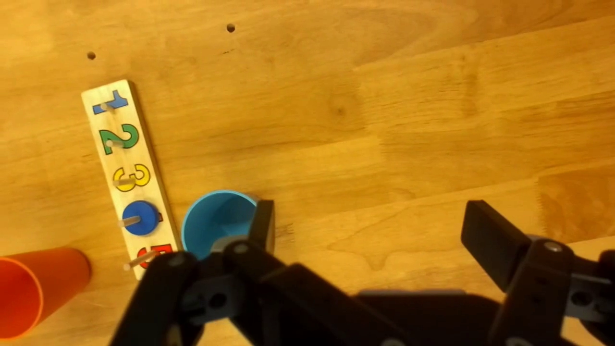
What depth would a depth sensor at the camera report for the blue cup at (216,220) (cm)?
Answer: 37.9 cm.
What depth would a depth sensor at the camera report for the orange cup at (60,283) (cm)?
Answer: 34.2 cm.
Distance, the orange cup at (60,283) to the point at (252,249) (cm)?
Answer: 32.9 cm.
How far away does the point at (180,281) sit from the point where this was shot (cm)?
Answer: 9.5 cm.
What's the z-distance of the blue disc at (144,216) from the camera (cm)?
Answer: 38.2 cm.
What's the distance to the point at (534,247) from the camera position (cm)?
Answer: 11.6 cm.
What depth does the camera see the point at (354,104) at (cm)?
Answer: 38.2 cm.
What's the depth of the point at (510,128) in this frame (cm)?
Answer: 37.4 cm.
